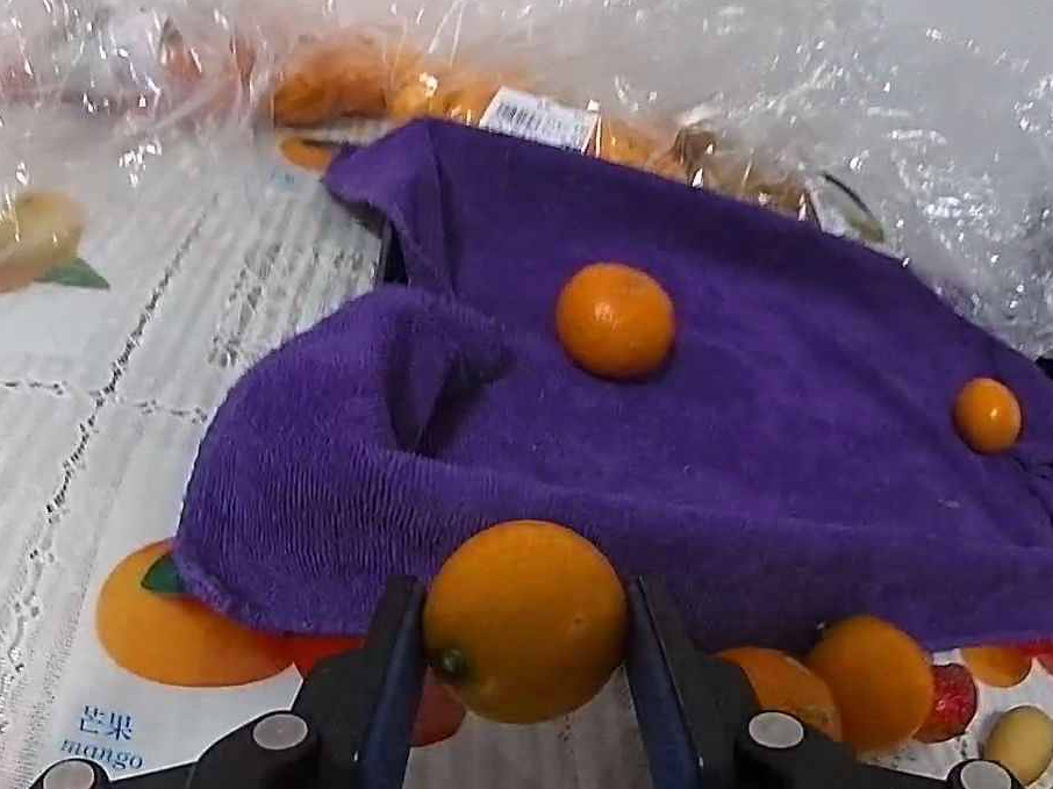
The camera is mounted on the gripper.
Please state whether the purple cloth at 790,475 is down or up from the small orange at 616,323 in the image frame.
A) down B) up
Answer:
A
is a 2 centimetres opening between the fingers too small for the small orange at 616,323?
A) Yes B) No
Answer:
A
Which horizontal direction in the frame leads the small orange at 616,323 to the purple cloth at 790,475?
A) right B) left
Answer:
A
